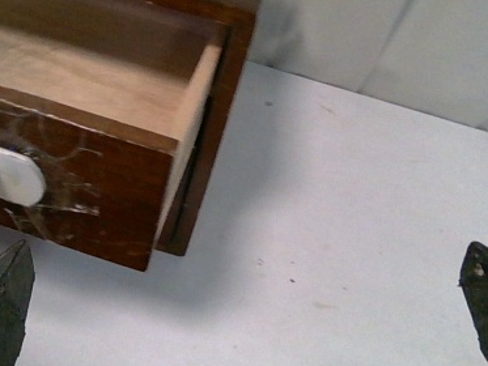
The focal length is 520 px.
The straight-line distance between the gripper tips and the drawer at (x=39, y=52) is 28.8 cm.
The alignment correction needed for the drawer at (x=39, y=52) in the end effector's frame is 11.4 cm to the left and 5.7 cm down.
